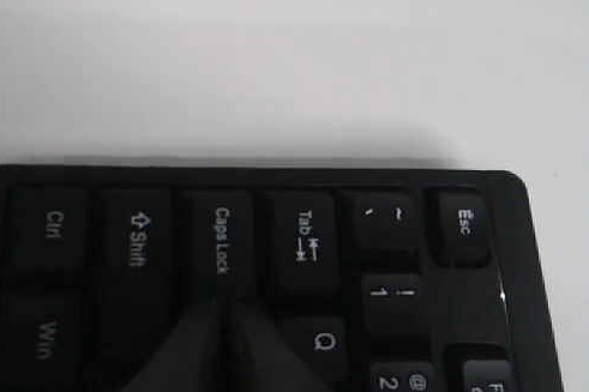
What about the key seen at x=221, y=216, within 7 cm of the jaw tips? Yes.
What about the keyboard seen at x=397, y=278, within 10 cm of the jaw tips? Yes.
